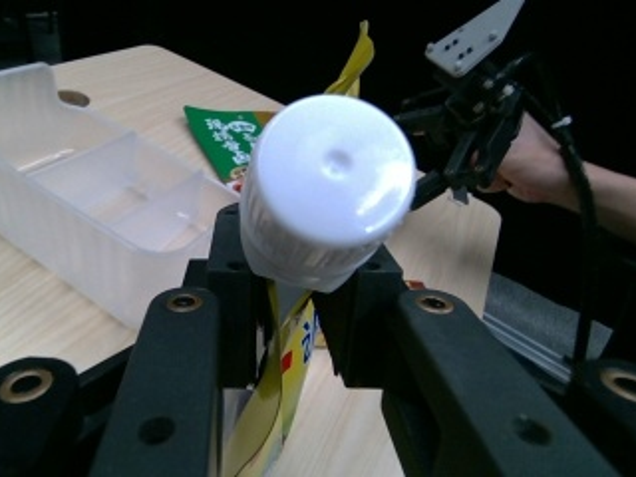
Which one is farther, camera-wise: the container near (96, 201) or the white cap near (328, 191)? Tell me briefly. The container, by depth.
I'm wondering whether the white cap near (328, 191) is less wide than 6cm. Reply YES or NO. YES
